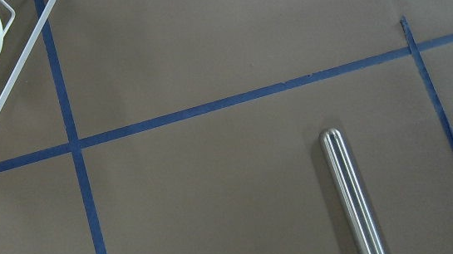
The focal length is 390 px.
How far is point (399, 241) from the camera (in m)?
0.409
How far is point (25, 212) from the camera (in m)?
0.379
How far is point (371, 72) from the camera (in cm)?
44.3
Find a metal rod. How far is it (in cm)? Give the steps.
Position in the image: (356, 204)
Edges: (347, 215), (368, 208)
Apparent size = sqrt((368 - 347)**2 + (215 - 208)**2) = 22 px
Actual size ~ 2.4 cm
Distance = focal length * actual size / apparent size = 390 * 2.4 / 22 = 42.5 cm
